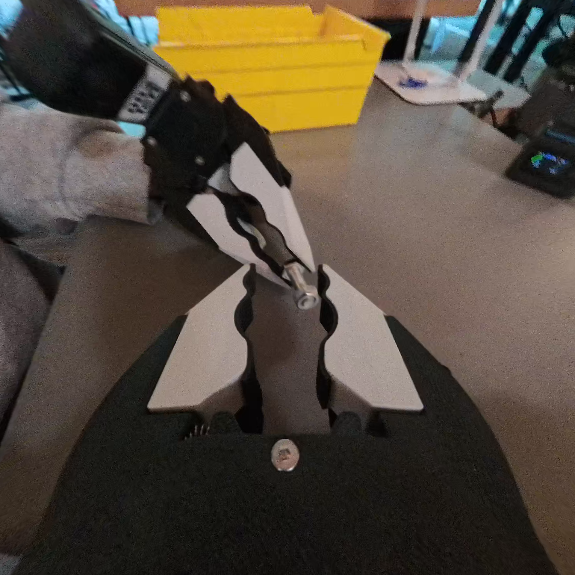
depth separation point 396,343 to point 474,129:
12.0 inches
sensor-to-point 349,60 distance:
12.0 inches
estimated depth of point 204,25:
14.8 inches
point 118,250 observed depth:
8.9 inches
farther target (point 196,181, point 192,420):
Point 196,181
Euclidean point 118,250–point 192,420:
8.8 inches
